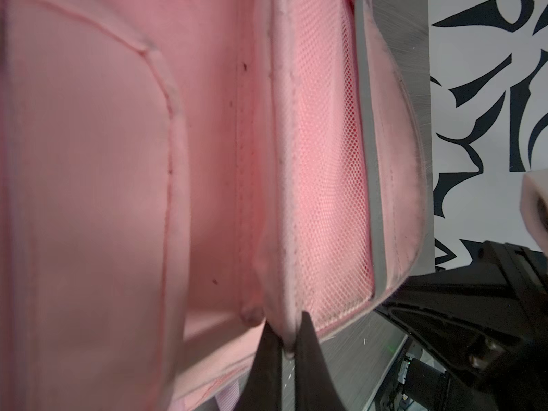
### The surface at <347, 142> and the surface at <512, 100>: which is further from the camera?
The surface at <512, 100>, it's more distant.

### Of the surface at <514, 256> and the surface at <303, 227>, which has the smaller depth?
The surface at <303, 227>, by the look of it.

### Tell me which of the surface at <340, 62> and the surface at <439, 194> is more distant from the lens.
I think the surface at <439, 194>.

### Say whether the surface at <500, 145> is located less than 20 cm from the camera that shot this. Yes or no?
No.

